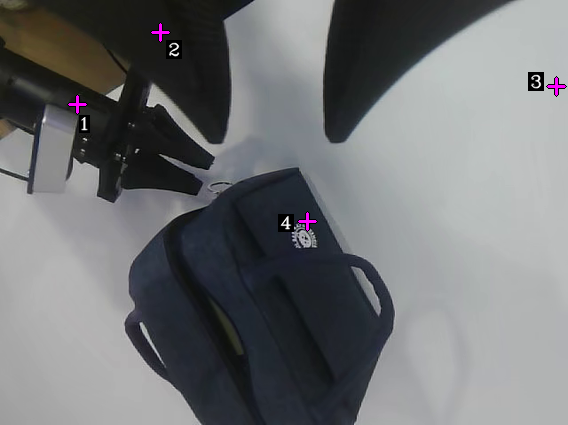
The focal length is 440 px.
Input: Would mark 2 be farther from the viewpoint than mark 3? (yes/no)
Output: No.
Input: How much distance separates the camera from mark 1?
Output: Maybe 35 cm.
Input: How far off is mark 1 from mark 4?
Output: Around 23 cm.
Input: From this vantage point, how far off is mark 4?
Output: Somewhere near 44 cm.
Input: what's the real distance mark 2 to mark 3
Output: My estimate is 45 cm.
